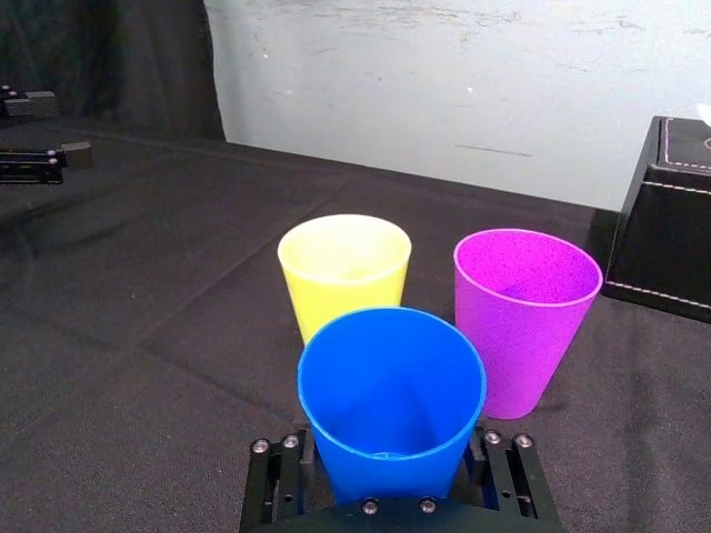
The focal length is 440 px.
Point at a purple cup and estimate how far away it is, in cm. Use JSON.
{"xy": [527, 285], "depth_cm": 23.0}
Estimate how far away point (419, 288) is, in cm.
31.9
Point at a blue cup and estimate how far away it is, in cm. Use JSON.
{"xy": [391, 380], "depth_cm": 18.2}
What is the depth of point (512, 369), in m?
0.195
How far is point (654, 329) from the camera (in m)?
0.277
